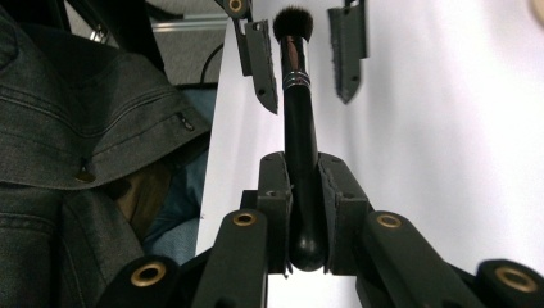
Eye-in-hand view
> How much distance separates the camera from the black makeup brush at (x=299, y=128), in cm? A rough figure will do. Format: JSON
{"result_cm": 11}
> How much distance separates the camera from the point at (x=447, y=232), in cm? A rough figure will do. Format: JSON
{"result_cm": 18}
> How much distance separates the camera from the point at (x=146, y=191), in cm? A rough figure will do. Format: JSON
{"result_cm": 29}
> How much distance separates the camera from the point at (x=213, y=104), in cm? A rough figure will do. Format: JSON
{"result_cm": 33}
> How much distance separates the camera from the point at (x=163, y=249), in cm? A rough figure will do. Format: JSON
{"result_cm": 29}
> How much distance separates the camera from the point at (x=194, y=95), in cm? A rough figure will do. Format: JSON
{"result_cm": 35}
